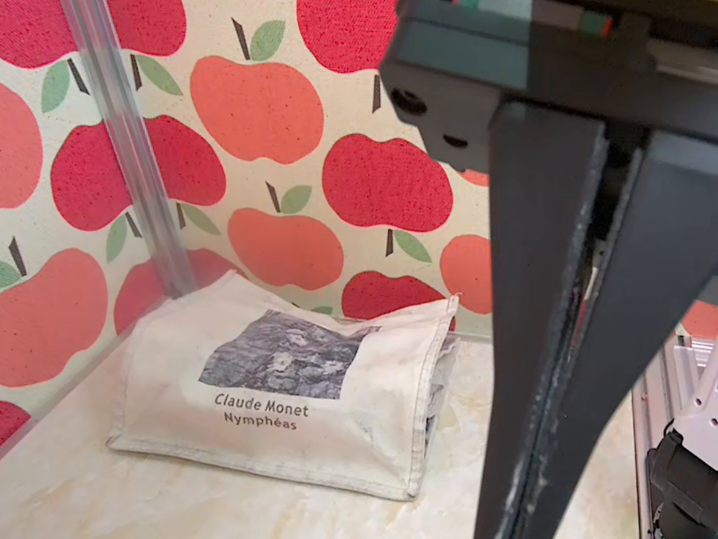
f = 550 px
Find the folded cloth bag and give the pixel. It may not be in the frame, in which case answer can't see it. [294, 395]
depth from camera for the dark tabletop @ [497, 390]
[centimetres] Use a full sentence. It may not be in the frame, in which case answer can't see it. can't see it
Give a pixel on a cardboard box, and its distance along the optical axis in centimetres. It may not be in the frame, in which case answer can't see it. can't see it
